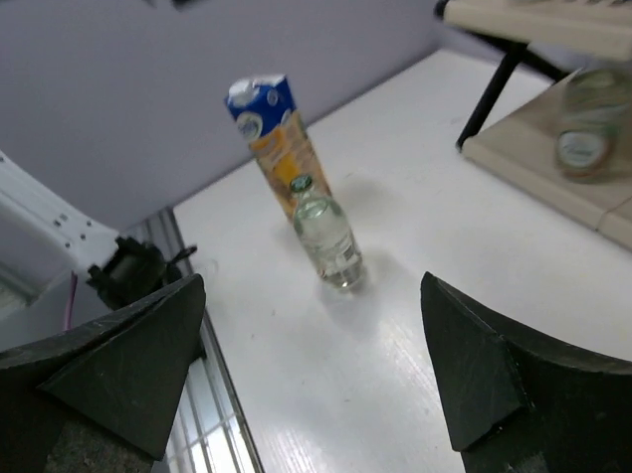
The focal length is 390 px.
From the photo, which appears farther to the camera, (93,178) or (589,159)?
(93,178)

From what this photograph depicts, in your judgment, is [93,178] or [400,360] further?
[93,178]

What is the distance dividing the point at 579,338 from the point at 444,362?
35.0 cm

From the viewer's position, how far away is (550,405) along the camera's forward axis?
0.06 meters

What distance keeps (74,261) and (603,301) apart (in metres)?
0.59

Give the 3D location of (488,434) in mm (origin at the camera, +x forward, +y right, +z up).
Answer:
(85, 38, -44)

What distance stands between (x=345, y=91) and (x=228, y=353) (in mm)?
609

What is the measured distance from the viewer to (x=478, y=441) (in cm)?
9.1

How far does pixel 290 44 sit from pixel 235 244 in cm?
40.2

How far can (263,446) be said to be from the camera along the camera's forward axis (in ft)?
1.37

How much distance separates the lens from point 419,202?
1.904 feet

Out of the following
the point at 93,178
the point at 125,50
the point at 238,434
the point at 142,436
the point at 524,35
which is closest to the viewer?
the point at 142,436

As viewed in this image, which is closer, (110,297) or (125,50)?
(110,297)

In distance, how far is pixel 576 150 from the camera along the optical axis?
44.1 cm

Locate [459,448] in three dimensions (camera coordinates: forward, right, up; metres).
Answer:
(0.104, 0.039, -0.057)

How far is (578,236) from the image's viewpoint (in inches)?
17.83

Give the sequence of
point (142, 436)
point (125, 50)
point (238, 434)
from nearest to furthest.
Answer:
point (142, 436) → point (238, 434) → point (125, 50)

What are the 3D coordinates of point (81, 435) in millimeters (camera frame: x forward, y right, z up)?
(78, -46, -39)

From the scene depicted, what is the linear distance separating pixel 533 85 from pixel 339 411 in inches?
24.77

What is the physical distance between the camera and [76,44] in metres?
0.60

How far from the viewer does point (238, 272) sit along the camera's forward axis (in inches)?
24.23

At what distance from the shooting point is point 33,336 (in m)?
0.69

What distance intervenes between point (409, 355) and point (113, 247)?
1.246 ft
